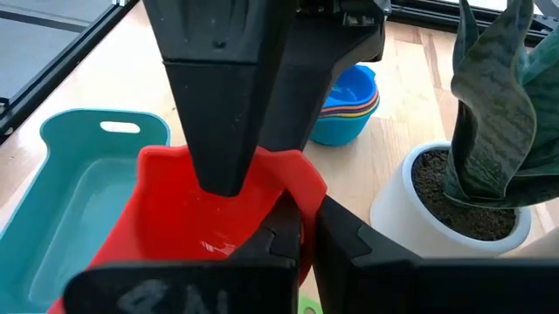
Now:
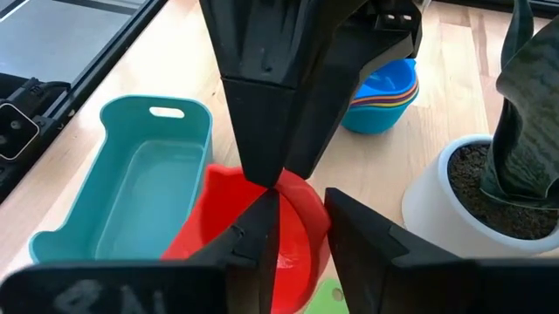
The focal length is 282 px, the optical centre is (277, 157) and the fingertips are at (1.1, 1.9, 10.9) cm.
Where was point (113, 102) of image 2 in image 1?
[57, 116]
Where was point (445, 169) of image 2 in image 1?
[410, 175]
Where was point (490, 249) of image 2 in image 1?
[456, 252]
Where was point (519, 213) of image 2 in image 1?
[480, 215]
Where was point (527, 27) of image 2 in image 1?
[472, 33]
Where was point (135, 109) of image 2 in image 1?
[83, 124]
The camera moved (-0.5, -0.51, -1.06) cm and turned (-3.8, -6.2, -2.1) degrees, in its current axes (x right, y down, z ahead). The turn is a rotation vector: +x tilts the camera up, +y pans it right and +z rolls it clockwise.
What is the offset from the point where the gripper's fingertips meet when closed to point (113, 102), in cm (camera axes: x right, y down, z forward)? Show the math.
In image 1: (57, 116)
Lens distortion: small, but the shift is too small to rely on once the turn is undone
Depth ≈ 25.1 cm
Right of the camera = (x - centre x) * depth / focal length = (113 - 277) * 25.1 / 282 = -14.6 cm
Down from the camera = (y - centre y) * depth / focal length = (102 - 157) * 25.1 / 282 = -4.9 cm
Offset = (right, down, depth) - fingertips = (-14.6, -4.9, 25.1) - (1.1, 1.9, 10.9) = (-15.7, -6.8, 14.2) cm
Would closing now pinch that exact spot? no
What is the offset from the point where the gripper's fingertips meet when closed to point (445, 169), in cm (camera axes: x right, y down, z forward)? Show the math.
In image 1: (410, 175)
Lens distortion: small
Without the rotation = (410, 175) rotated by (3.8, 6.2, 2.1) degrees = (449, 162)
Disparity in y = 162 - 169 = -7 px, too small to triangulate
Depth ≈ 21.9 cm
Right of the camera ≈ 13.2 cm
Down from the camera ≈ 1.0 cm
Offset = (right, down, depth) - fingertips = (13.2, 1.0, 21.9) - (1.1, 1.9, 10.9) = (12.1, -0.9, 11.0) cm
Would closing now pinch that exact spot? no
